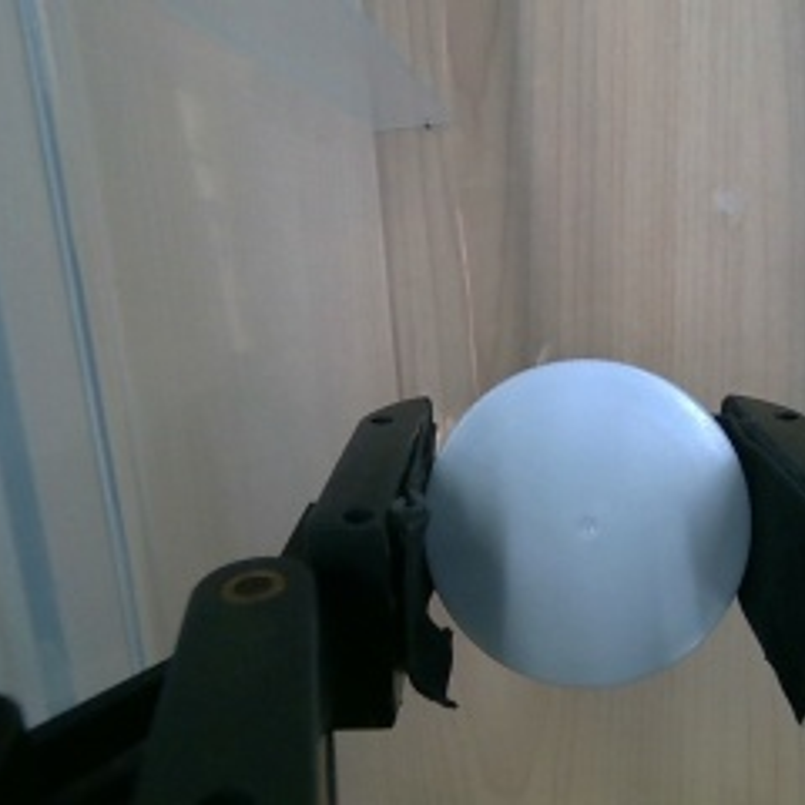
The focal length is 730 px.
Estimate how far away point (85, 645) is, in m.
0.176
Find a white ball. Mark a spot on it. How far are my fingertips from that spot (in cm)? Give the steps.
Where the fingertips would meet: at (572, 458), depth ≈ 11.2 cm
White ball: at (588, 494), depth ≈ 8.7 cm
Forward = object depth - fingertip depth = 8.7 - 11.2 = -2.5 cm
Right of the fingertips ≈ 0.0 cm
Down from the fingertips ≈ 0.3 cm
Distance = sqrt(forward^2 + right^2 + down^2) = sqrt((-2.5)^2 + 0.0^2 + 0.3^2) = 2.5 cm
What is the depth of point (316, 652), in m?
0.061
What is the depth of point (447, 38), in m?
0.140
